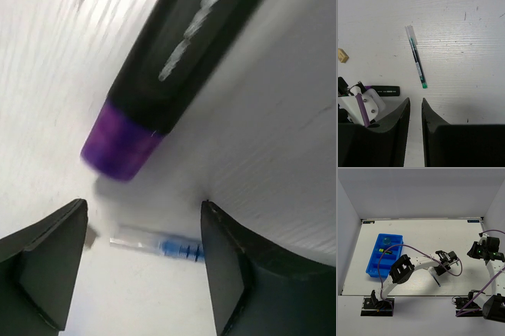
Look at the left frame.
**Question:** Taking depth into account, what's the distance between the spot at [147, 188] and the purple cap @ [121, 142]?
**Answer:** 0.042 meters

**Question:** Check whether the distance from the camera to the purple cap @ [121, 142] is below 0.07 meters. Return a boolean.
**Answer:** false

**Question:** Estimate the true distance between the spot at [127, 156] and the spot at [222, 178].
**Answer:** 0.046 meters

**Question:** Need depth of the spot at [147, 188] from the camera.
**Answer:** 0.150 meters

**Question:** Compute the depth of the spot at [11, 228] in camera coordinates.
**Answer:** 0.198 meters

